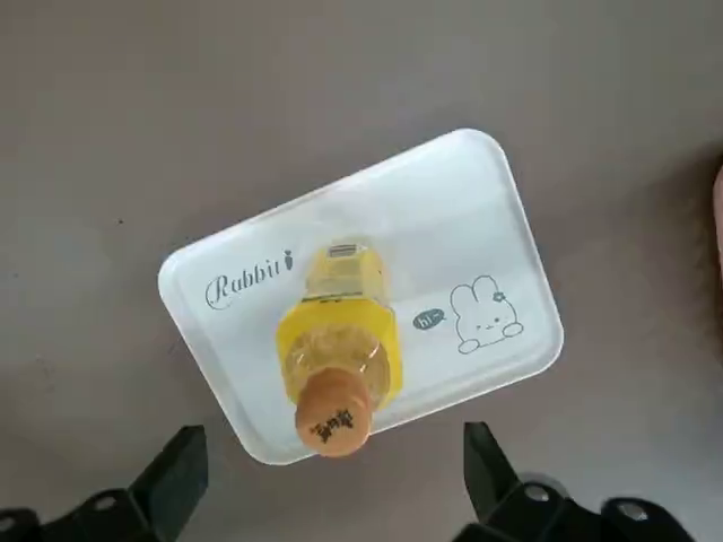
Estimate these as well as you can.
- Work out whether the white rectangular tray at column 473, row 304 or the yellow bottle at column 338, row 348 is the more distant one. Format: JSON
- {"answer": "white rectangular tray"}
